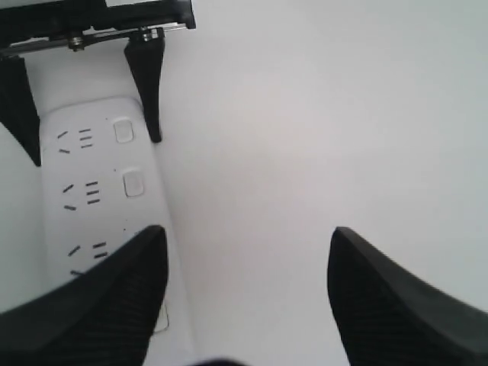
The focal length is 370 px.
### Suppose the arm on whichever side of the frame is closer handles the power strip. Is that the left-side arm?
yes

### For a person standing where the camera is and facing the same way, which hand, right or left, is nearer to the switch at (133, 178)?
left

### If a spotlight crossed the photo starting at the right edge, would it light the power strip before or after lighting the centre?
after

### For someone facing the lens head-on, which arm, right or left, would have to reach across their body to touch the switch?
left

